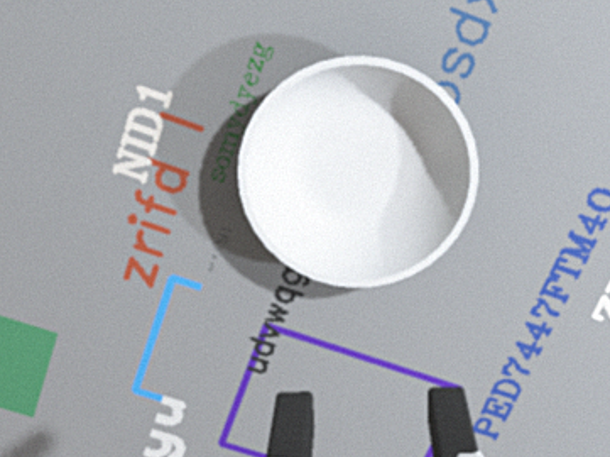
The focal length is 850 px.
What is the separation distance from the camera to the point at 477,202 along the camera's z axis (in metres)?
0.367

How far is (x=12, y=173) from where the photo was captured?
1.218 ft

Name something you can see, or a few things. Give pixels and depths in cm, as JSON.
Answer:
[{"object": "bowl", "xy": [359, 171], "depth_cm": 36.0}]

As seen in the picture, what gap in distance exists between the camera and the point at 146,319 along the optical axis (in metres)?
0.393

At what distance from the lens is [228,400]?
406mm

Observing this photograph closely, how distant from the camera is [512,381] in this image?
15.64 inches

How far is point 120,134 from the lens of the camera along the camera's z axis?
36.3cm

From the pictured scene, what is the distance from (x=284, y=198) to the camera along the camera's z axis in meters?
0.360

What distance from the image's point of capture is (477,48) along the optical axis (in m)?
0.344
